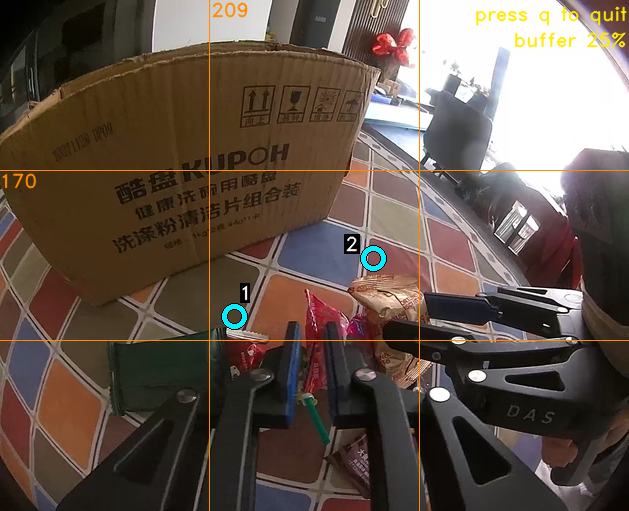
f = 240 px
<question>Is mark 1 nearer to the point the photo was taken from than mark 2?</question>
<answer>Yes.</answer>
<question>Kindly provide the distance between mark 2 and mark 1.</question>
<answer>13 centimetres.</answer>
